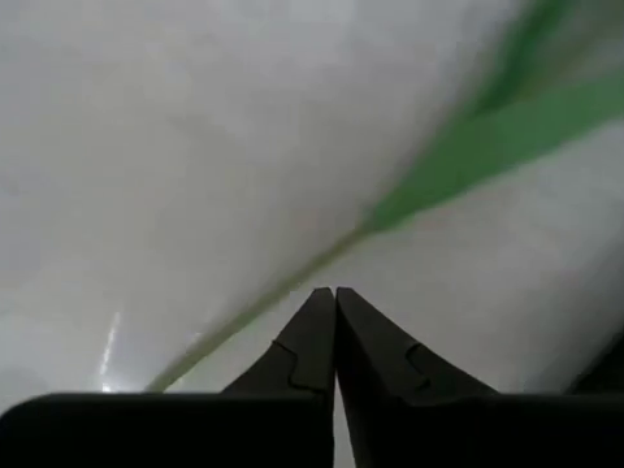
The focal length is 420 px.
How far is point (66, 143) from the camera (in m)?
0.15
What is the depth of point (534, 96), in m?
0.13
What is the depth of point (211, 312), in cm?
16.9
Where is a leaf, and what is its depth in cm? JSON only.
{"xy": [519, 131], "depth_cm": 13.2}
